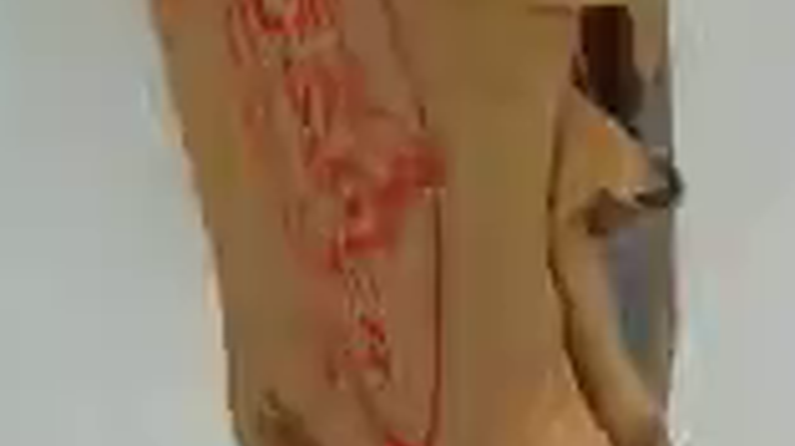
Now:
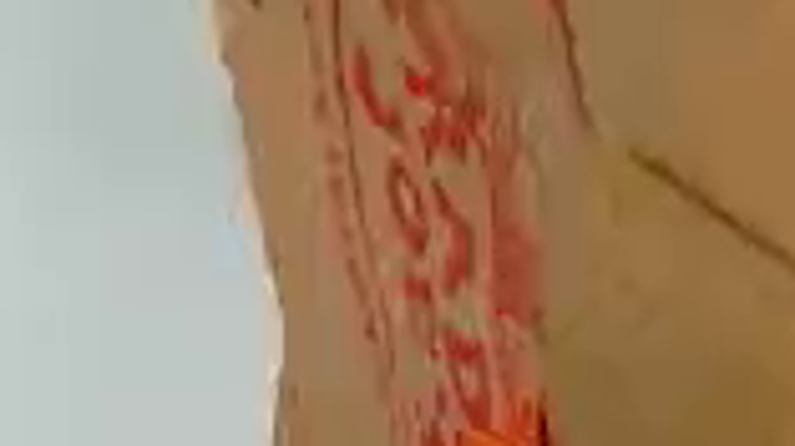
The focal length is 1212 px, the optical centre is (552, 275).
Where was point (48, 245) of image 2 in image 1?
out of view
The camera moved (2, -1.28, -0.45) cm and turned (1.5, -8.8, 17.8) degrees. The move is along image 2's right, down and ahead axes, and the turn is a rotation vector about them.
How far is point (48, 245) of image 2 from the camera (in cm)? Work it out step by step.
Match in image 1: out of view, so can't triangulate
Estimated depth ≈ 51.4 cm
